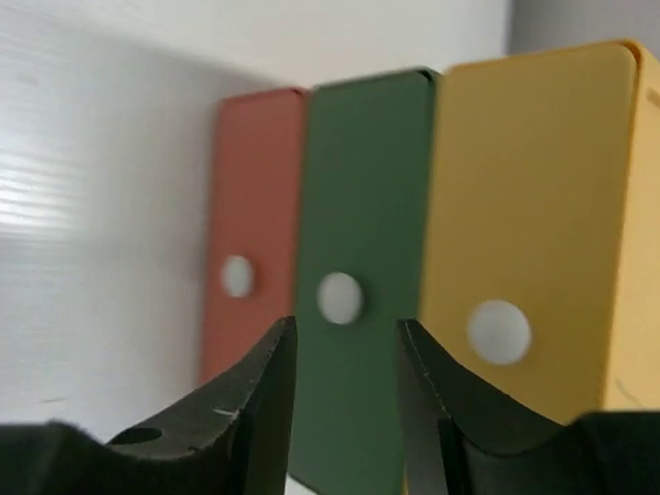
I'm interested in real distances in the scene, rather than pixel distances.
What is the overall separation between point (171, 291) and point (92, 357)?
0.051 metres

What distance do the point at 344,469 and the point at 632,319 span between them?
0.124 metres

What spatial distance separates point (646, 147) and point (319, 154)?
0.127 m

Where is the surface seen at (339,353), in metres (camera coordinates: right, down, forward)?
(0.004, 0.043, 0.225)

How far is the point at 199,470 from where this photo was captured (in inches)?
2.41

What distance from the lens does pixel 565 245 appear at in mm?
163

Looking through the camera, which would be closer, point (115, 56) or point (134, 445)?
point (134, 445)

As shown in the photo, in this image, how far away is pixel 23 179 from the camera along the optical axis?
0.801 feet

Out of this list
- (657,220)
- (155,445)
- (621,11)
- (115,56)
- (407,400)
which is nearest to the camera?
(155,445)

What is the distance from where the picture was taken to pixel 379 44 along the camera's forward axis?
15.97 inches

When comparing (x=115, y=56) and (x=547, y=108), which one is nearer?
(x=547, y=108)

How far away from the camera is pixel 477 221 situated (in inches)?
7.23

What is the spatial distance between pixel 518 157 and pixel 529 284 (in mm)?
41

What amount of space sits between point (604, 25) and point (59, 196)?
526 mm

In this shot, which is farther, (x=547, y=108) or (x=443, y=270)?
(x=443, y=270)

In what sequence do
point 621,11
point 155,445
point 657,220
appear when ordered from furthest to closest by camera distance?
point 621,11, point 657,220, point 155,445

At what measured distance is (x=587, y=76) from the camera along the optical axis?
0.526 feet

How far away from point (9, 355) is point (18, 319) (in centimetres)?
1.6

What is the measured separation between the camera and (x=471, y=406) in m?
0.084

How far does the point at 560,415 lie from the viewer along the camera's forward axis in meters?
0.164

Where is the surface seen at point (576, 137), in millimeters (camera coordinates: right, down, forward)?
(74, -33, 162)

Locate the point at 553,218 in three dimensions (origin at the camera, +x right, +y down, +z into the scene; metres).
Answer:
(0.069, -0.009, 0.166)

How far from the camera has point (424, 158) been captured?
201 mm
